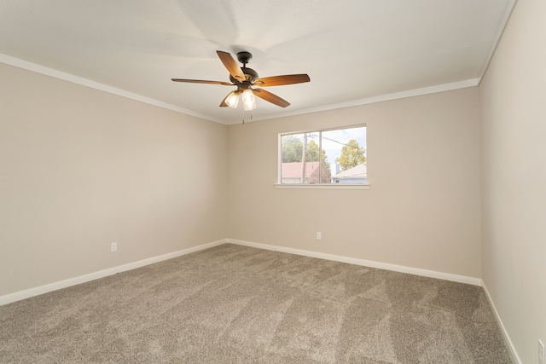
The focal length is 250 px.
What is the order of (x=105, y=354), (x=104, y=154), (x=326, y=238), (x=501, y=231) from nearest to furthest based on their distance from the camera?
(x=105, y=354), (x=501, y=231), (x=104, y=154), (x=326, y=238)

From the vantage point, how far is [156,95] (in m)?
3.61

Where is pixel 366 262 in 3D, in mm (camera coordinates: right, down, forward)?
(1332, 1143, 3621)

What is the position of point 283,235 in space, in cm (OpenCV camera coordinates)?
(19, 93, 441)

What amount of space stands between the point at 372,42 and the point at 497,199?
172cm

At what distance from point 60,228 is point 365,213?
3.79 m

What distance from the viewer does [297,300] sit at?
2.55m

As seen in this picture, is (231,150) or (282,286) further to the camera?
(231,150)

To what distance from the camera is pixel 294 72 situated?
282cm

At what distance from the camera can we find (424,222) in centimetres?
325

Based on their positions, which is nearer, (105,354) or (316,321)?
(105,354)

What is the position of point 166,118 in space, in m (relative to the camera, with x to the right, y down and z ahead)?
(-1.67, -0.99, 3.99)

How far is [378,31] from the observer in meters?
2.06

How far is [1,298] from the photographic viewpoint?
2.42 meters

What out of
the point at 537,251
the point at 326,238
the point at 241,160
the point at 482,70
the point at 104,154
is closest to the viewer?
the point at 537,251

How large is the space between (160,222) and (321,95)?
9.94 feet

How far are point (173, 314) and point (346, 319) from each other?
152cm

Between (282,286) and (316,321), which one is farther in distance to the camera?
(282,286)

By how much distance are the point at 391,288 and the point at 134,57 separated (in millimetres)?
3622

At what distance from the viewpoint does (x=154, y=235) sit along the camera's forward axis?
3797mm

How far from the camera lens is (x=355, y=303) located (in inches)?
98.0

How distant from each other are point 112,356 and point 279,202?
3.12 m

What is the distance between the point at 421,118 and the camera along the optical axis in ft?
10.7
